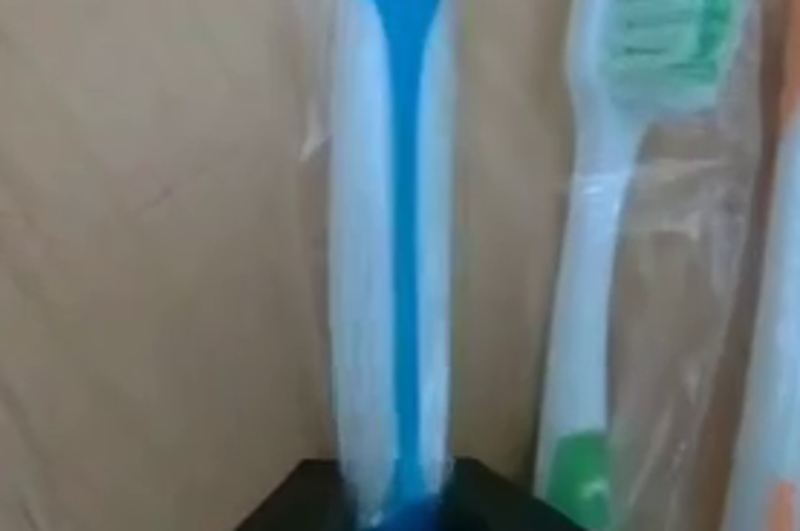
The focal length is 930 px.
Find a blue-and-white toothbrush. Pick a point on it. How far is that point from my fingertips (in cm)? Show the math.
Where the fingertips would meet: at (383, 494), depth ≈ 10.9 cm
Blue-and-white toothbrush: at (394, 47), depth ≈ 9.2 cm
Ahead = object depth − fingertip depth = 9.2 − 10.9 = -1.7 cm
Right of the fingertips ≈ -0.1 cm
Down from the fingertips ≈ -4.7 cm
Total distance = √(ahead² + right² + down²) = √((-1.7)² + (-0.1)² + (-4.7)²) = 5.0 cm
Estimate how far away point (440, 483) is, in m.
0.09
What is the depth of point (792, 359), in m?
0.09
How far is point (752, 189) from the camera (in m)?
0.09
